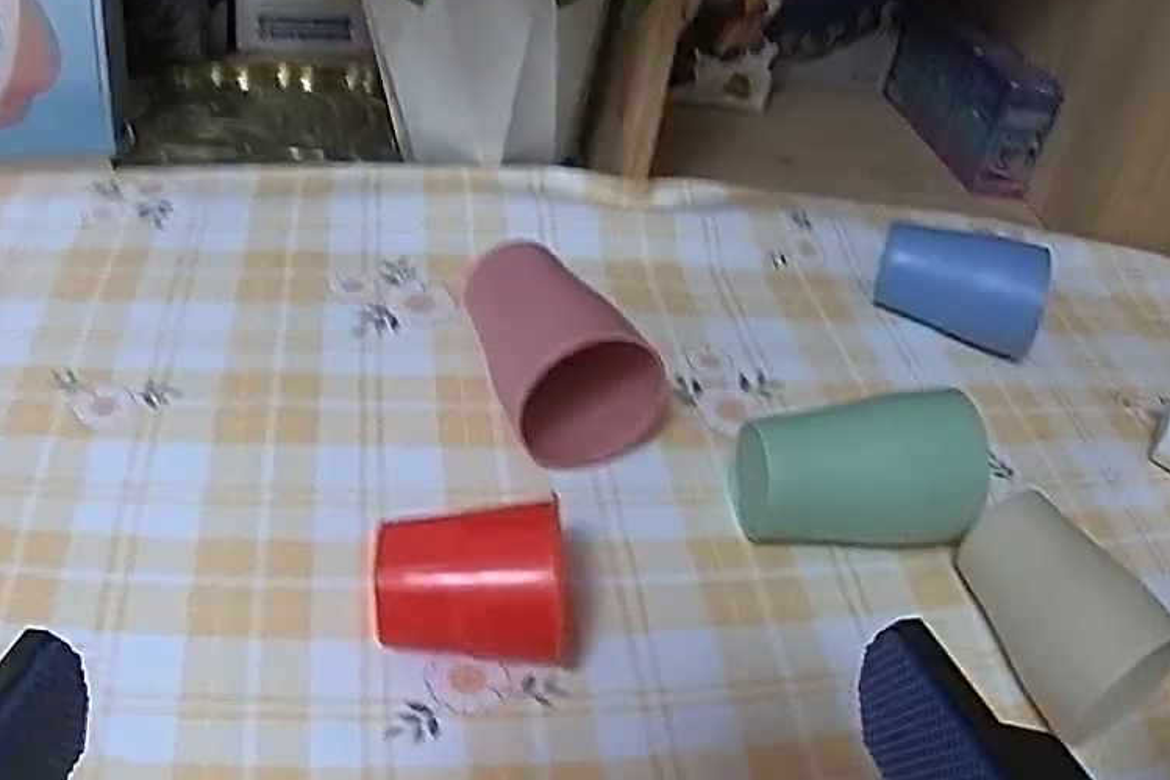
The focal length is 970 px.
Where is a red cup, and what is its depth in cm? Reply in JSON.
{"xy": [477, 583], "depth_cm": 32.7}
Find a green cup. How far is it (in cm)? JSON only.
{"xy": [884, 471], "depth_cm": 38.4}
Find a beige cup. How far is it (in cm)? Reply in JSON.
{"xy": [1084, 632], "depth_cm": 32.0}
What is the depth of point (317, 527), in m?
0.403
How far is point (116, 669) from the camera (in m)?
0.338
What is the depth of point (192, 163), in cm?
66.5
